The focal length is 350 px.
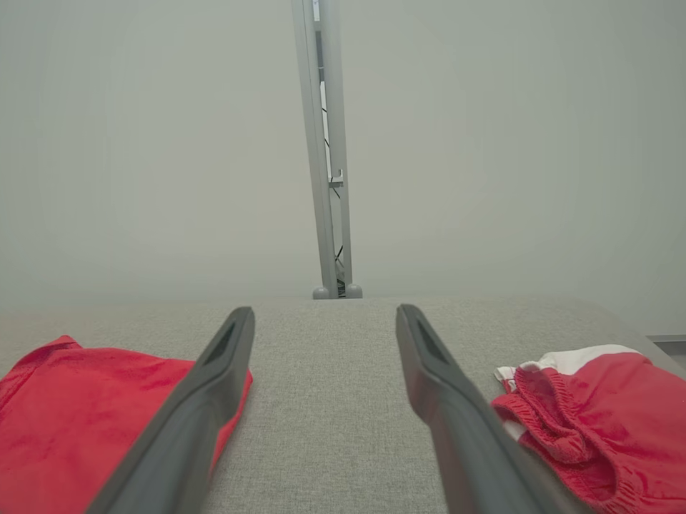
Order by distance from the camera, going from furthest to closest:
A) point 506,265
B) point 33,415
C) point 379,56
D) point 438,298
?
point 506,265, point 379,56, point 438,298, point 33,415

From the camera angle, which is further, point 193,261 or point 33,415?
point 193,261

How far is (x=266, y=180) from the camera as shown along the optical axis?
2.432 feet

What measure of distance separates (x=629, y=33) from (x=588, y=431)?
712 mm

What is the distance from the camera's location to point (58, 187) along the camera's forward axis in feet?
2.44

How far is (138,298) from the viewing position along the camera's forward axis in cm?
83.3

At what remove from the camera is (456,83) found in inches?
26.48

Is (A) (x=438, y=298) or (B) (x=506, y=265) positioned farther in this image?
(B) (x=506, y=265)

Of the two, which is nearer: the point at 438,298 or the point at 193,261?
the point at 438,298

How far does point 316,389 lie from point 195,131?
0.60 m

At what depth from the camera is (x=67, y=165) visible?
728mm

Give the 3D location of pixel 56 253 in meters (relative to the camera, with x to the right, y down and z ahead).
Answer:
(-0.690, -0.010, 0.797)

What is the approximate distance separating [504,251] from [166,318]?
67.3 centimetres

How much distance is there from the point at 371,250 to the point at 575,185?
0.42 metres

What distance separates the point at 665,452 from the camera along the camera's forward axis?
0.730 feet

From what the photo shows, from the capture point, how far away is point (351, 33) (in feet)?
2.14

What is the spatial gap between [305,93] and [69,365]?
0.59 metres

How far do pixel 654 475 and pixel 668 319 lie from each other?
2.693 feet

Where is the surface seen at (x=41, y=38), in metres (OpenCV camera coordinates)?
(-0.581, -0.423, 0.648)

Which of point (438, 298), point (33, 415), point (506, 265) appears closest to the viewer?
point (33, 415)

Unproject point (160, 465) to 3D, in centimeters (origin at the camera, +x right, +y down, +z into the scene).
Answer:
(-3.2, 3.7, 5.7)

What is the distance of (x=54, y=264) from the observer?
31.71 inches

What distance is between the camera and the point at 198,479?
0.209ft
